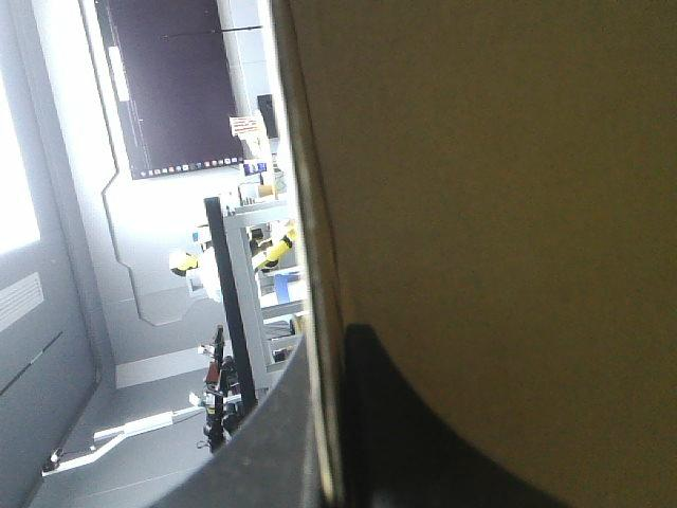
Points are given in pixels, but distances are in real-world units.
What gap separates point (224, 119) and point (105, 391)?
2669mm

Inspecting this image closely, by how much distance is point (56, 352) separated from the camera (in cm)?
415.2

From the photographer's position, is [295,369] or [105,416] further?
[105,416]

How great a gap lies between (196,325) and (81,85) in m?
2.256

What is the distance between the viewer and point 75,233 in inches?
171.90

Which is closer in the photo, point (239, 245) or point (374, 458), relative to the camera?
point (374, 458)

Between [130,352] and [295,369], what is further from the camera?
[130,352]

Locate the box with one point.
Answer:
[508, 191]

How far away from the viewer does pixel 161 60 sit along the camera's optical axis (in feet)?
13.967

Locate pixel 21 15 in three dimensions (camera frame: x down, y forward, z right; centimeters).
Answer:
(-158.8, 393.6, -232.8)

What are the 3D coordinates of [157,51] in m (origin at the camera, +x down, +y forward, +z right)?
(-1.421, 4.232, -1.421)

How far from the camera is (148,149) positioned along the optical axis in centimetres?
438.1

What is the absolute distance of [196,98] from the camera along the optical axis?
4.390 metres

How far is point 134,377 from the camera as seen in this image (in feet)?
15.700

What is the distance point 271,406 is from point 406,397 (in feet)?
0.072

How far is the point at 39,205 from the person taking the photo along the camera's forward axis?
4.049m

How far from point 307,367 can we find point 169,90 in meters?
4.583

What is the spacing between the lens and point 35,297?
3933mm
